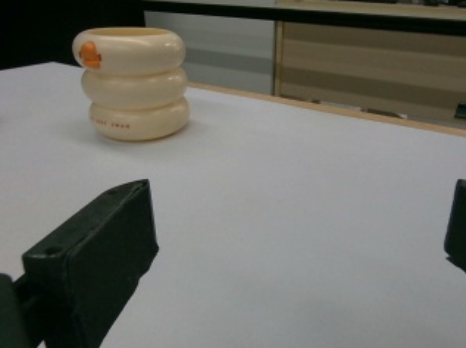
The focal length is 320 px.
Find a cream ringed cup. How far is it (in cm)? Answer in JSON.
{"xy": [133, 82], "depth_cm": 29.6}
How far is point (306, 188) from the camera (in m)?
0.264
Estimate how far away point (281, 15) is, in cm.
111.2
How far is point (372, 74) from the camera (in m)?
1.356
